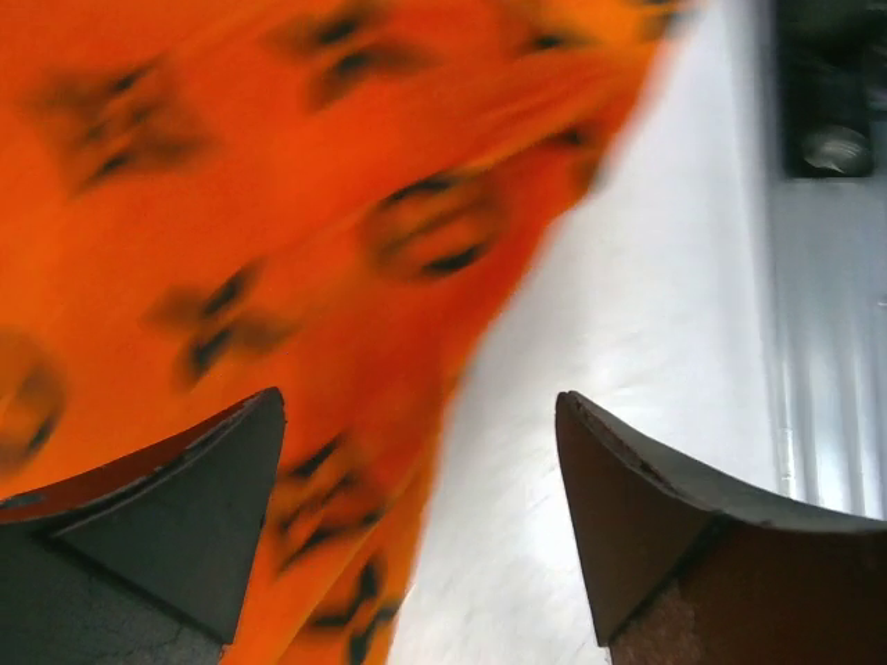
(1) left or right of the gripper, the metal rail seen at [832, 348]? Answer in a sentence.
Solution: With the gripper as reference, the metal rail seen at [832, 348] sits to the right.
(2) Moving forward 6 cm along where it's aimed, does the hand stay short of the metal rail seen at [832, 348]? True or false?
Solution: True.
